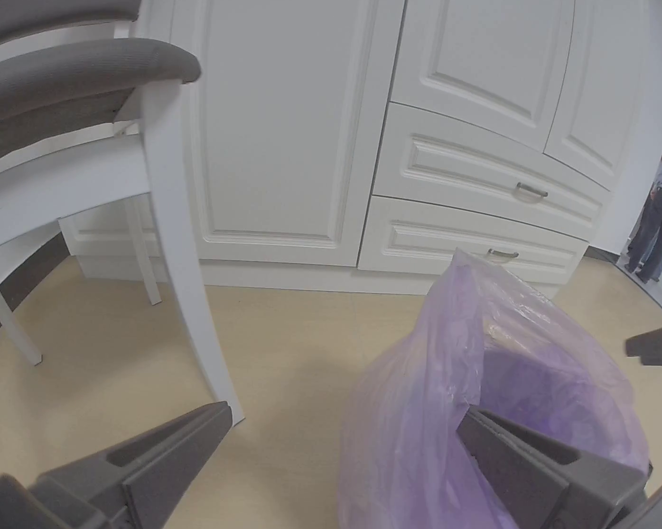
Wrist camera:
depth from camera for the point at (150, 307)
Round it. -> I'd estimate 0.51 meters.
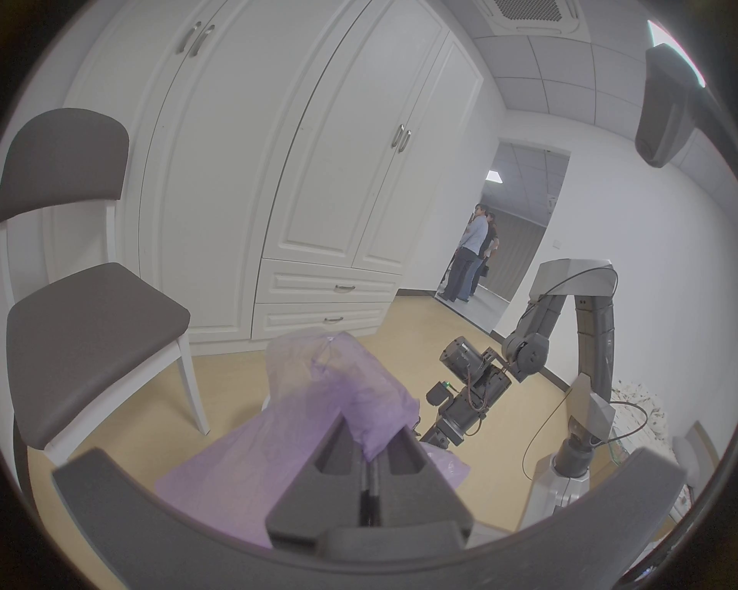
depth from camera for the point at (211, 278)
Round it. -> I'd estimate 0.55 meters.
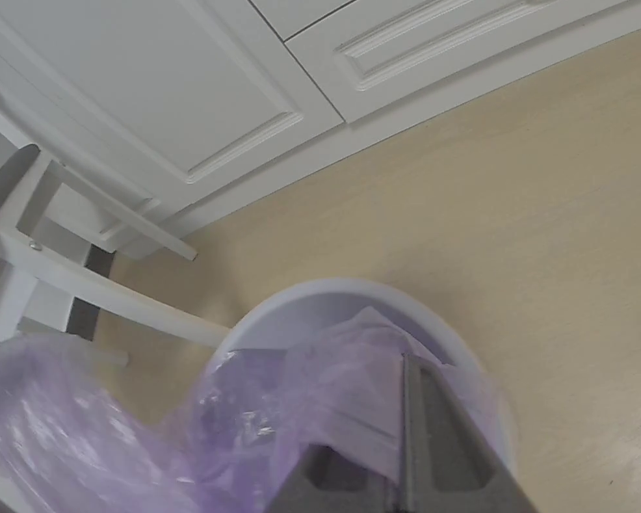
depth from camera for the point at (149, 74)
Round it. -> I'd estimate 0.46 meters.
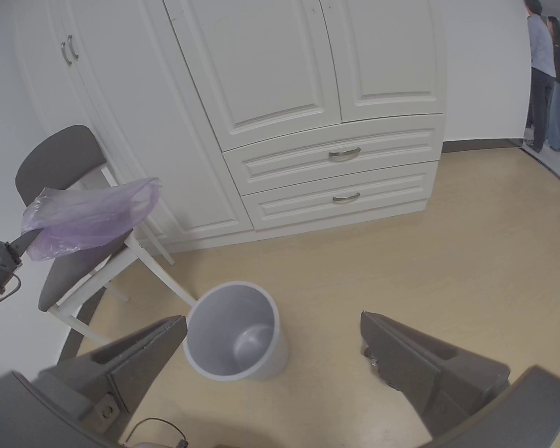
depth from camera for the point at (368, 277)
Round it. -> I'd estimate 0.63 meters.
